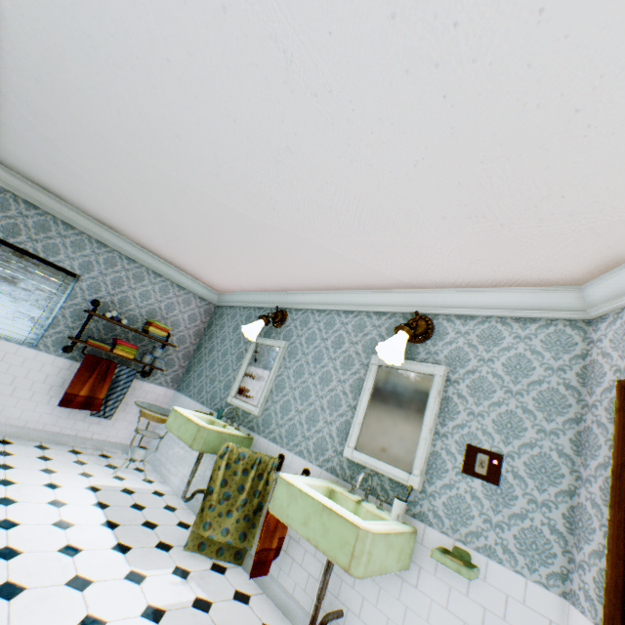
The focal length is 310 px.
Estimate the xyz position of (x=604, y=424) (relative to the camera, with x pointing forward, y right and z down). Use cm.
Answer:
(190, 178, 68)

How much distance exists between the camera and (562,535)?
191cm

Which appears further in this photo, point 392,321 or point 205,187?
point 392,321

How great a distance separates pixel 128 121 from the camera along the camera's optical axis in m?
2.41

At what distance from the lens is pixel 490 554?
2.08m

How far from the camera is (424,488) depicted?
8.19ft

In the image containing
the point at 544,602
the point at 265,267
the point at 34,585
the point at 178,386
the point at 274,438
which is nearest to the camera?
the point at 544,602

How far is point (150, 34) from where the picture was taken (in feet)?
5.54

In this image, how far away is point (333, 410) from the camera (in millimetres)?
3377

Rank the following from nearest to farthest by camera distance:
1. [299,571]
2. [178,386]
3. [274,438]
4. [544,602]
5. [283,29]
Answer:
[283,29] < [544,602] < [299,571] < [274,438] < [178,386]

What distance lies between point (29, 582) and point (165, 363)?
373 centimetres

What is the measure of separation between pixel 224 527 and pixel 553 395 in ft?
10.6

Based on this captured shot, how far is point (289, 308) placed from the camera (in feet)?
15.4

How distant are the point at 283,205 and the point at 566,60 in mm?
1959

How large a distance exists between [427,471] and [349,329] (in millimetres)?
1702

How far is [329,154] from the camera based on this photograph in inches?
79.7

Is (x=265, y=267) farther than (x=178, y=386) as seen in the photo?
No

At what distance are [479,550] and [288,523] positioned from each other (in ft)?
4.32

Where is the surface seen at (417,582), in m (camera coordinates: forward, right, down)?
(2.26, 0.76, 1.95)

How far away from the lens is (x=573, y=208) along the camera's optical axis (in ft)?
5.82

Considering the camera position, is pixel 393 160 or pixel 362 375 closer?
pixel 393 160

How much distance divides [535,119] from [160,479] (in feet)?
18.9

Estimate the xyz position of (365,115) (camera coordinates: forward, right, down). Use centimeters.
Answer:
(169, 29, -106)
